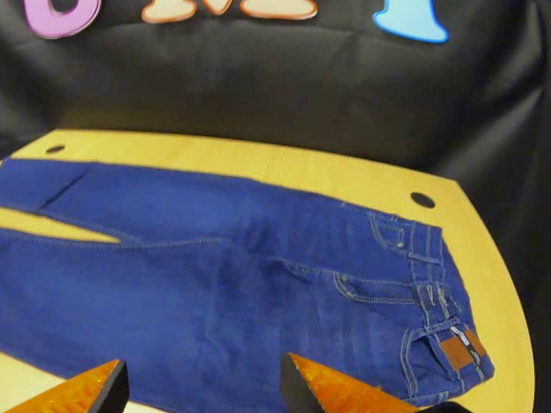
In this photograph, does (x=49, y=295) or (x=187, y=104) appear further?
(x=187, y=104)

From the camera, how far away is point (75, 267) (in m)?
0.30

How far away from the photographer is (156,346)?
0.24 metres

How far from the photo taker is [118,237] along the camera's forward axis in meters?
0.36

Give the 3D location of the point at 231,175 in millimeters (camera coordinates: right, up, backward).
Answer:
(-76, 63, -539)

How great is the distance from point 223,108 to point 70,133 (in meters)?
0.45

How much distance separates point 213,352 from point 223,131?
575 mm

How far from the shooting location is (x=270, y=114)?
0.66 meters

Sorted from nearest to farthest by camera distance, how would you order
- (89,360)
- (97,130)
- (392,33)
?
(89,360), (392,33), (97,130)

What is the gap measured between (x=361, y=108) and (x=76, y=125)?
723mm

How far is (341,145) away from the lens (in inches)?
27.25

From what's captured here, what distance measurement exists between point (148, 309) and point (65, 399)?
0.675 feet

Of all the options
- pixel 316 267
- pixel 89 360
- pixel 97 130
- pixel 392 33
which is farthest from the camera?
pixel 97 130

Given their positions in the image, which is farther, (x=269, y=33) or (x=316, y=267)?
(x=269, y=33)

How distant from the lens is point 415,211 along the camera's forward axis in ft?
1.64

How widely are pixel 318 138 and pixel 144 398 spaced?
2.121 feet

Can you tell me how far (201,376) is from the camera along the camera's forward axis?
8.68 inches

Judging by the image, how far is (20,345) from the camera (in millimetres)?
192

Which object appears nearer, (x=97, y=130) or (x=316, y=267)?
(x=316, y=267)

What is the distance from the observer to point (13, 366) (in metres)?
0.17

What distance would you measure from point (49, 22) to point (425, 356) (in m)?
0.99

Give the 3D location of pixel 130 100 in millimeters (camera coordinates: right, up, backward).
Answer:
(-332, 303, -640)

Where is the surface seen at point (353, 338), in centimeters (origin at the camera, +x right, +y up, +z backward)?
(8.3, -14.1, -26.8)
